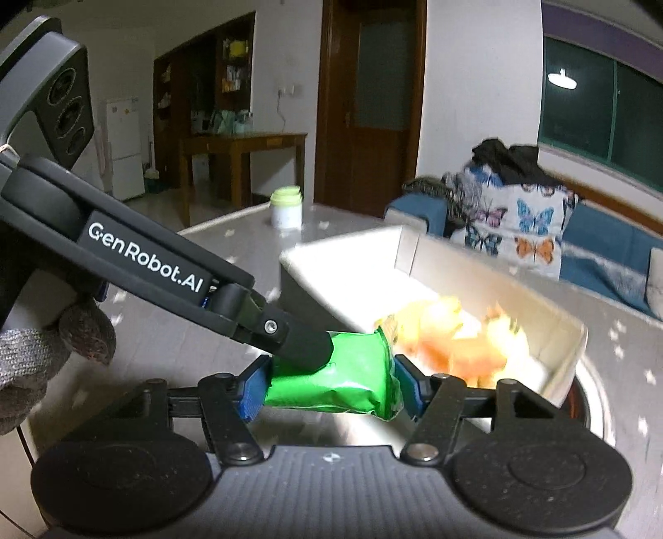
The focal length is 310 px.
Point (x=441, y=414) to the green lid at (x=286, y=195), how far? Answer in millimeters. Answer in JSON.
Answer: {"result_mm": 546}
Distance from camera to the green snack packet at (x=338, y=379): does it exceed 200 mm? Answer in JSON.
Answer: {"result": false}
Of the green lid at (x=286, y=195) and the open white-lined box at (x=414, y=253), which has the smaller depth? Answer in JSON.
Answer: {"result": "open white-lined box"}
Estimate the distance between the camera and point (x=320, y=178). Answer in millimeters. Answer in JSON.
Answer: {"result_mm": 2421}
